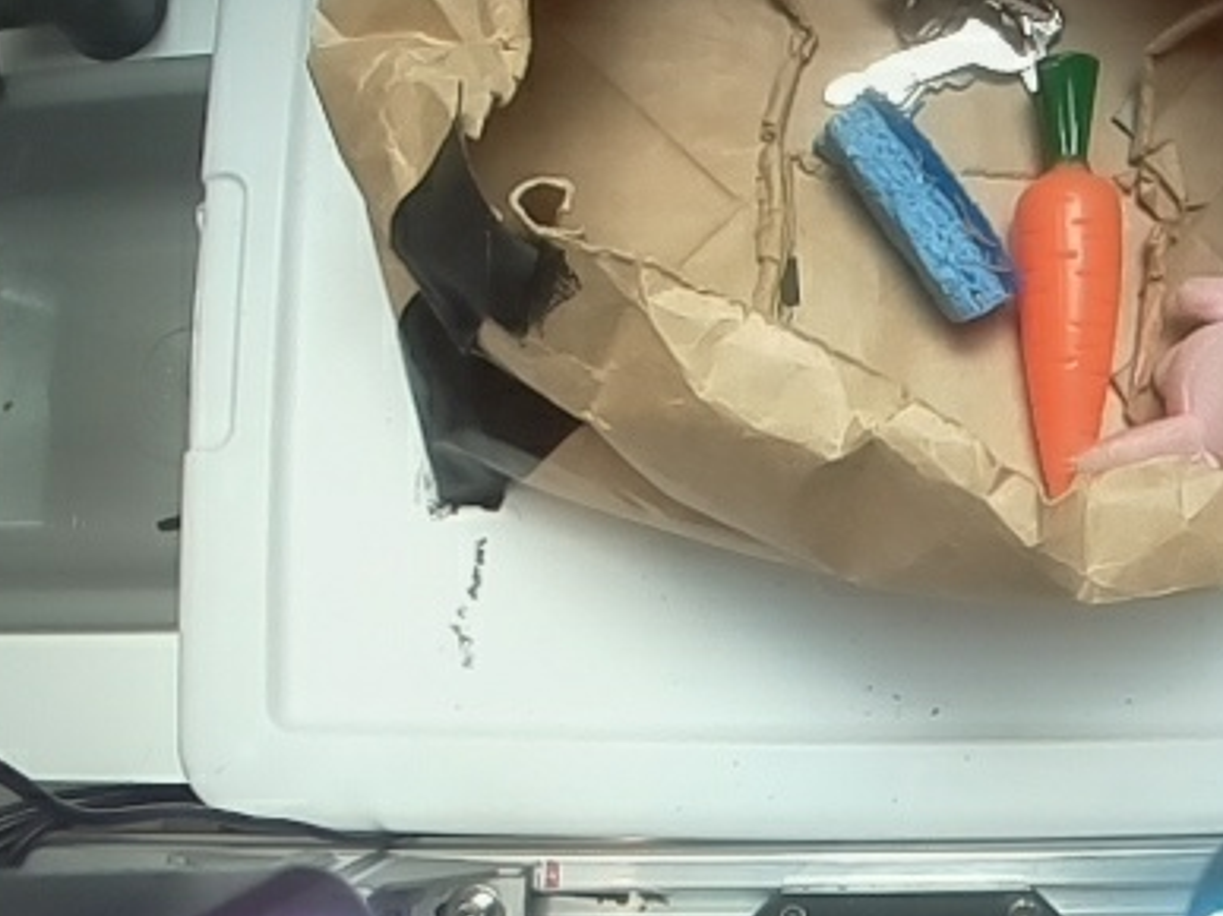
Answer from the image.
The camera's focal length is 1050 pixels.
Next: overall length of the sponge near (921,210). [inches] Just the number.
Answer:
3
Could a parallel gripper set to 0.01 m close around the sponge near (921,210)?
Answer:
no
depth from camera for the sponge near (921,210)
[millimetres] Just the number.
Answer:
283
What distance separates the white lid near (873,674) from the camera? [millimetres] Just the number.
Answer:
296
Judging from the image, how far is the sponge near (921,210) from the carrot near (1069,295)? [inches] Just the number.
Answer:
2
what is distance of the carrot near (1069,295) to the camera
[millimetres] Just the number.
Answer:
285
